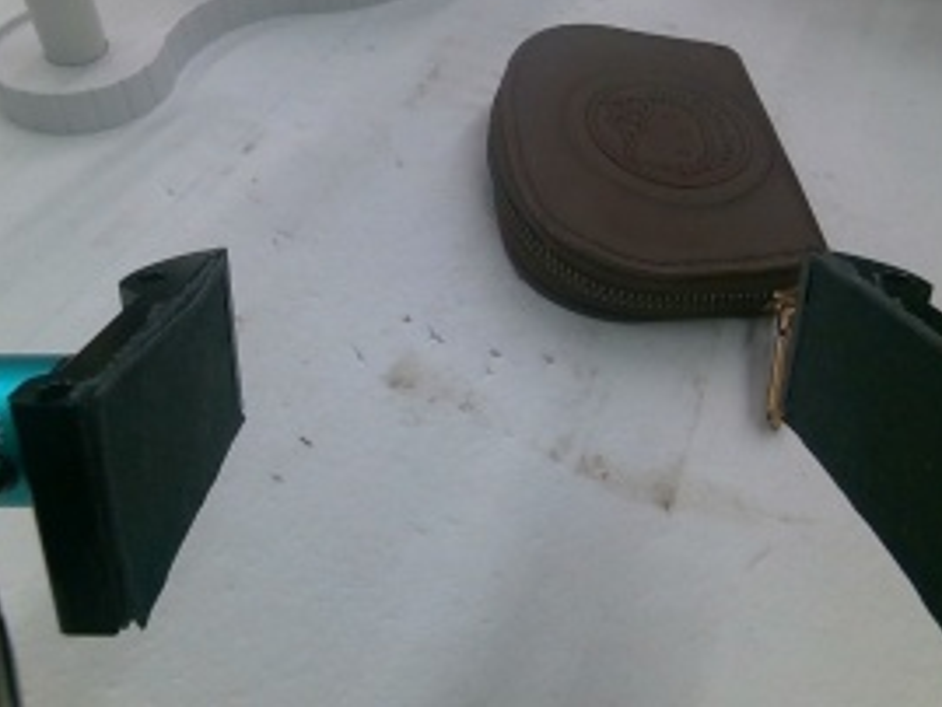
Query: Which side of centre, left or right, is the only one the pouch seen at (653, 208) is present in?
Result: right
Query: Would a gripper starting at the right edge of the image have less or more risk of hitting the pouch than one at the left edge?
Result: more
